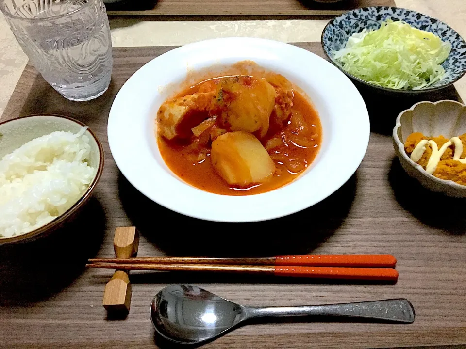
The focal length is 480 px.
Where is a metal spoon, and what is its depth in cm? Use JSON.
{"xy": [226, 315], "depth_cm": 32.8}
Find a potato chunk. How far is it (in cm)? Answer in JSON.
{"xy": [241, 159], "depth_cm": 40.0}
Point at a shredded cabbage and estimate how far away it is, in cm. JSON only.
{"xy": [395, 56], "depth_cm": 49.6}
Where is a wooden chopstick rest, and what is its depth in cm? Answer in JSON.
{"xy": [120, 276], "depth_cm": 34.2}
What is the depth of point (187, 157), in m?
0.434
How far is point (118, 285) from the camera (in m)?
0.336
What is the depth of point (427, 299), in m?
0.340
